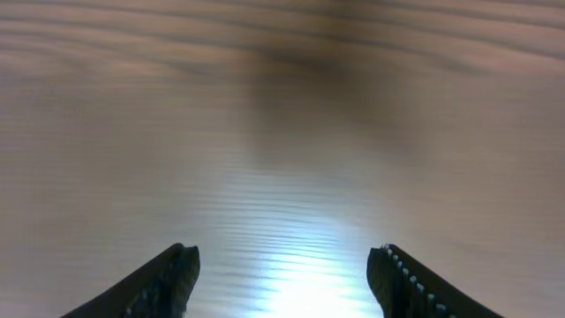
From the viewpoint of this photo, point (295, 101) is 189 mm away.
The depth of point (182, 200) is 196 mm.
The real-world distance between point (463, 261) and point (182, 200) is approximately 198 mm.
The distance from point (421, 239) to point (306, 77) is 134 mm.
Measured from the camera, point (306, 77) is 187 mm away.
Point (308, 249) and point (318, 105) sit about 98 mm from each other.
